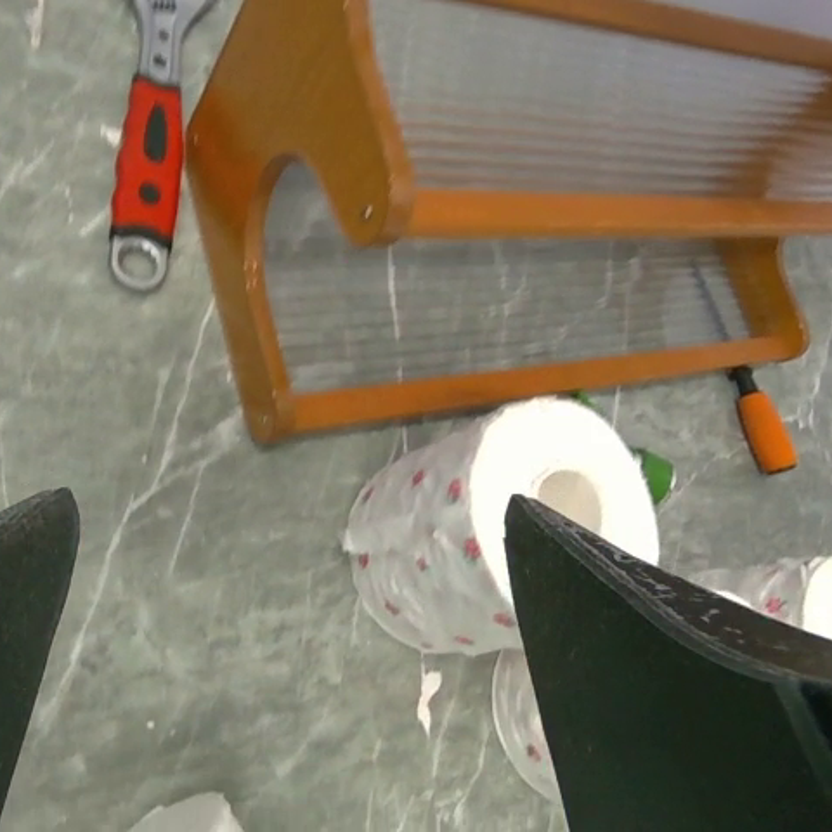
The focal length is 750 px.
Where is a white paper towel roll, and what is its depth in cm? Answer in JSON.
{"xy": [543, 451], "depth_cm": 34.0}
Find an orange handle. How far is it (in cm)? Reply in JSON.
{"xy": [767, 434], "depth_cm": 57.9}
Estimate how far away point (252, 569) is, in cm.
38.6
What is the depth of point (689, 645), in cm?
7.9
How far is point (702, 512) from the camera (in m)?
0.548
